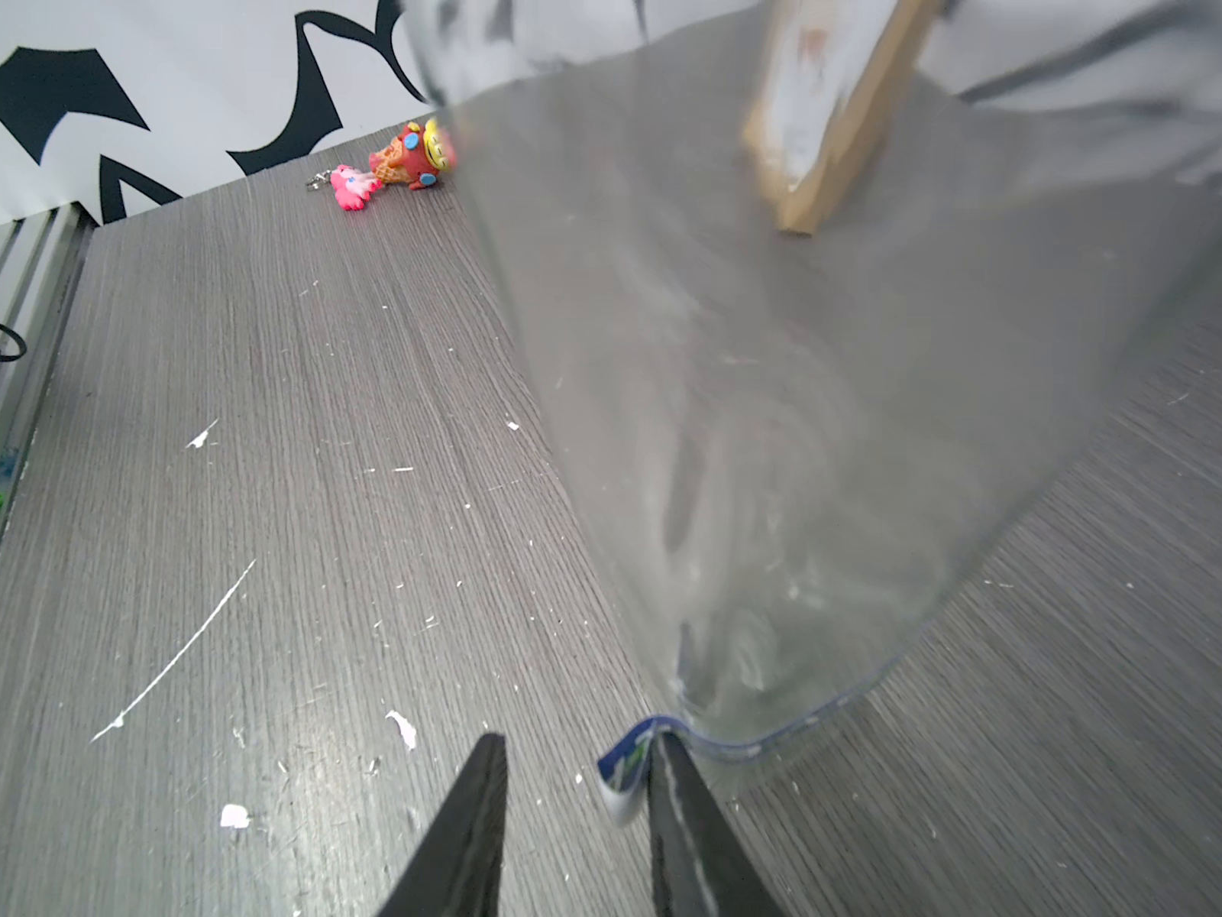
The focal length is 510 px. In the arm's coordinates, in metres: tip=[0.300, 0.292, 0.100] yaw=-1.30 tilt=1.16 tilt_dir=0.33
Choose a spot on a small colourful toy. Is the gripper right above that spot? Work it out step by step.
Small colourful toy: pixel (417, 157)
Spot straight below the gripper: (625, 820)
Offset right in the picture ≈ -0.150 m
Offset up in the picture ≈ 0.411 m
Picture right, in the arm's axes = (cos(yaw), sin(yaw)) = (cos(-1.30), sin(-1.30)) = (0.267, -0.964)
Picture up, in the arm's axes = (-sin(yaw), cos(yaw)) = (0.964, 0.267)
Move = offset right * picture right + offset up * picture up = -0.150 * (0.267, -0.964) + 0.411 * (0.964, 0.267) = (0.356, 0.254) m
Goal = tip + move = (0.300, 0.292) + (0.356, 0.254) = (0.656, 0.546) m
Length of the move = sqrt(0.356^2 + 0.254^2) = 0.437 m
Lined up (within 0.02 m)? 0.437 >= 0.02, so no
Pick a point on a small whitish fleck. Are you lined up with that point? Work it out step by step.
Small whitish fleck: pixel (234, 813)
Spot straight below the gripper: (625, 820)
Offset right in the picture ≈ -0.135 m
Offset up in the picture ≈ 0.002 m
Picture right, in the arm's axes = (cos(yaw), sin(yaw)) = (cos(-1.30), sin(-1.30)) = (0.267, -0.964)
Picture up, in the arm's axes = (-sin(yaw), cos(yaw)) = (0.964, 0.267)
Move = offset right * picture right + offset up * picture up = -0.135 * (0.267, -0.964) + 0.002 * (0.964, 0.267) = (-0.034, 0.131) m
Goal = tip + move = (0.300, 0.292) + (-0.034, 0.131) = (0.266, 0.423) m
Length of the move = sqrt((-0.034)^2 + 0.131^2) = 0.135 m
Lined up (within 0.02 m)? 0.135 >= 0.02, so no
